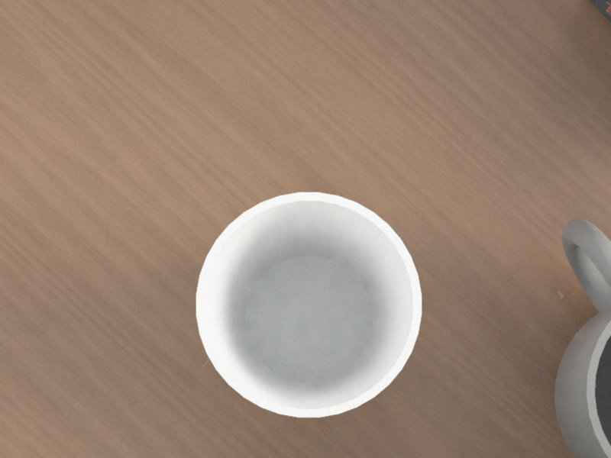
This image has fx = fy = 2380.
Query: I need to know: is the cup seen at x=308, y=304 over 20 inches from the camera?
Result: yes
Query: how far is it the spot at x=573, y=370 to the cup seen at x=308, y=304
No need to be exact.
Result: 5 inches
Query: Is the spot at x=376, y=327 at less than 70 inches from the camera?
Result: yes
